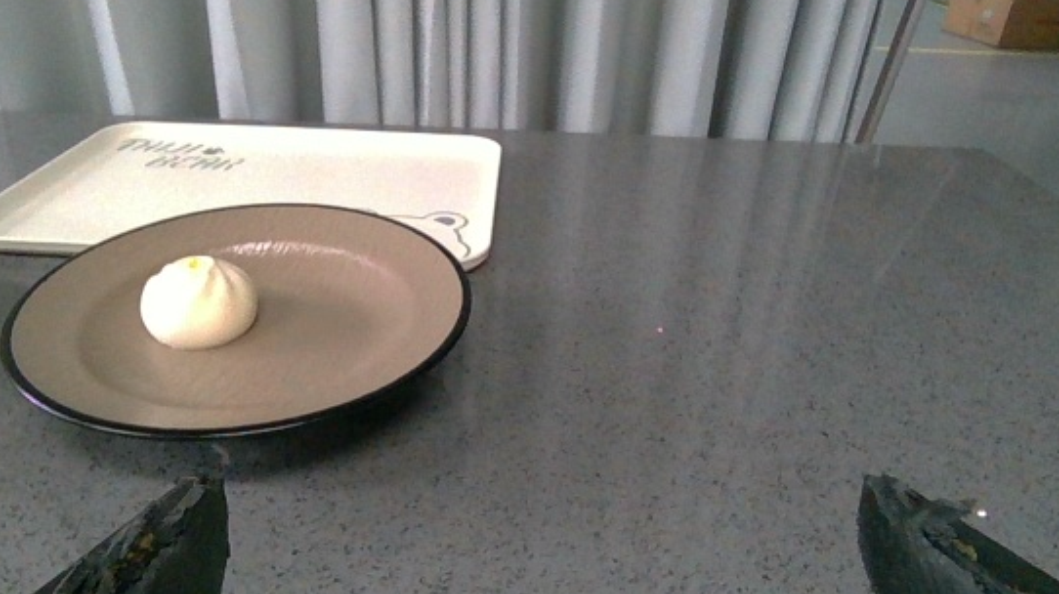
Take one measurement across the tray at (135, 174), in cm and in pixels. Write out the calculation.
True size ≈ 37.6 cm
Edge pixels: (14, 185), (494, 201)
Apparent size = √((494 − 14)² + (201 − 185)²) = 480 px
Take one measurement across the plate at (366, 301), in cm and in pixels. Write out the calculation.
True size ≈ 21.6 cm
Edge pixels: (3, 350), (468, 292)
Apparent size = √((468 − 3)² + (350 − 292)²) = 469 px
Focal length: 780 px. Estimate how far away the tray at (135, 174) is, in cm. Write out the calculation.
Distance = focal length × true size / apparent size = 780 × 37.6 / 480 = 61.1 cm
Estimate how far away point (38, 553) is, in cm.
30.5
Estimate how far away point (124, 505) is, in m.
0.33
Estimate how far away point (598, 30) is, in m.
0.75
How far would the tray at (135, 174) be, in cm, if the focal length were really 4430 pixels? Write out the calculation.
Distance = focal length × true size / apparent size = 4430 × 37.6 / 480 = 347.0 cm
